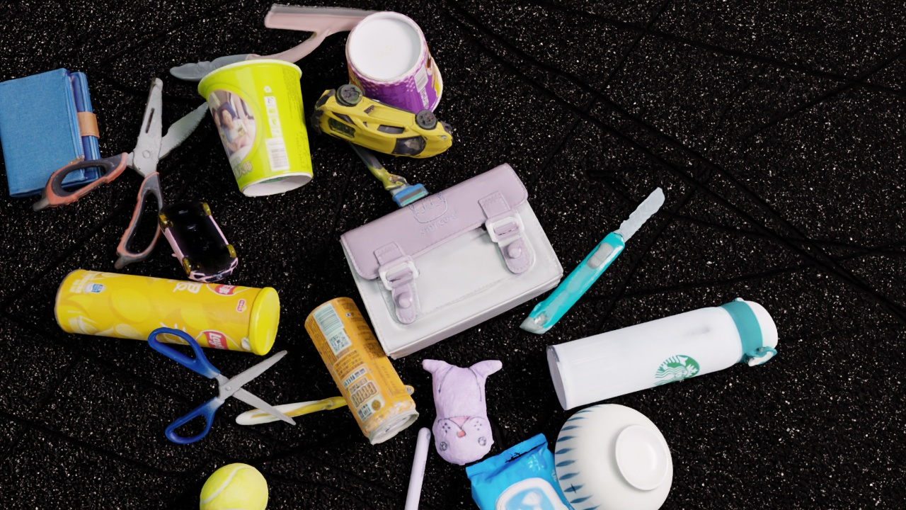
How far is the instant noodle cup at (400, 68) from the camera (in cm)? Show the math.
Edge pixels: (395, 12), (395, 107)
True span across the view ≈ 10.5 cm
Apparent span = 107 - 12 = 95 px
Focal length ≈ 650 px
Depth = focal length · true span / apparent span = 650 · 10.5 / 95 = 71.8 cm
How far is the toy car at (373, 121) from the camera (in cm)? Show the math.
Edge pixels: (317, 101), (450, 147)
True span across the view ≈ 15.3 cm
Apparent span = √((450 - 317)² + (147 - 101)²) = 141 px
Depth = focal length · true span / apparent span = 650 · 15.3 / 141 = 70.5 cm
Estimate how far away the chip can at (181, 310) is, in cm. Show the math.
Edge pixels: (54, 302), (279, 321)
True span across the view ≈ 23.8 cm
Apparent span = √((279 - 54)² + (321 - 302)²) = 226 px
Depth = focal length · true span / apparent span = 650 · 23.8 / 226 = 68.5 cm
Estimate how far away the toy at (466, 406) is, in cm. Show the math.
Edge pixels: (462, 367), (462, 465)
True span across the view ≈ 10.1 cm
Apparent span = 465 - 367 = 98 px
Depth = focal length · true span / apparent span = 650 · 10.1 / 98 = 67.0 cm
